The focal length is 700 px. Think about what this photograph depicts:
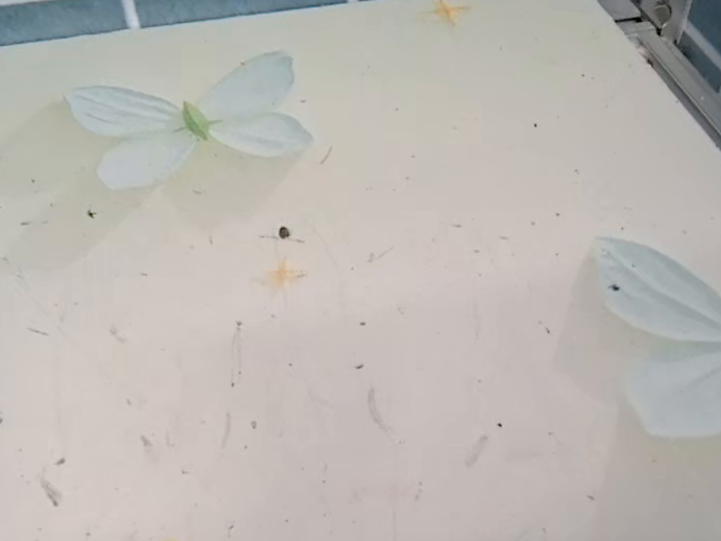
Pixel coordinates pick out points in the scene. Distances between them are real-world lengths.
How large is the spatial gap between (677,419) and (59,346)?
19.9cm

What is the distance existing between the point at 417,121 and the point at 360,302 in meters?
0.108

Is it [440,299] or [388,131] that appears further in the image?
[388,131]

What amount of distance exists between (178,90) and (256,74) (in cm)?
3.7

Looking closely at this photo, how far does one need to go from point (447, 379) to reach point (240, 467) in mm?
69

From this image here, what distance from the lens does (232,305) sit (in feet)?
0.811

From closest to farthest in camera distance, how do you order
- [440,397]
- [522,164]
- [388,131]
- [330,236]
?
1. [440,397]
2. [330,236]
3. [522,164]
4. [388,131]

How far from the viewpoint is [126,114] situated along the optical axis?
0.336m

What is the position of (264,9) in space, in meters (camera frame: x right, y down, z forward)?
(-0.054, -0.134, 0.431)

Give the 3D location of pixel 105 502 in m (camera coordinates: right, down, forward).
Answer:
(-0.072, 0.062, 0.193)

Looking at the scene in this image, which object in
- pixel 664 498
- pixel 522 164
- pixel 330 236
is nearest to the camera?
pixel 664 498

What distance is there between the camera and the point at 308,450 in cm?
20.3

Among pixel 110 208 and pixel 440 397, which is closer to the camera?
pixel 440 397

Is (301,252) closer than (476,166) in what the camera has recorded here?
Yes

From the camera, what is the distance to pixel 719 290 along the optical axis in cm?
24.4

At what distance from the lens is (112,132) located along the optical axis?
32.6cm

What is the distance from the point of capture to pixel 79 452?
0.205 meters

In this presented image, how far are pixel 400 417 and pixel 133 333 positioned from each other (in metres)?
0.096

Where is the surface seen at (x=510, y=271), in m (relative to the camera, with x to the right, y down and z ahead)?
(0.054, 0.002, 0.257)

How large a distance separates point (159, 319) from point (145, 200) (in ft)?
0.214

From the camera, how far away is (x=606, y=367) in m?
0.224

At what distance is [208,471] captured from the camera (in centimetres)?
19.9

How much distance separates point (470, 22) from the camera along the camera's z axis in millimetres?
382
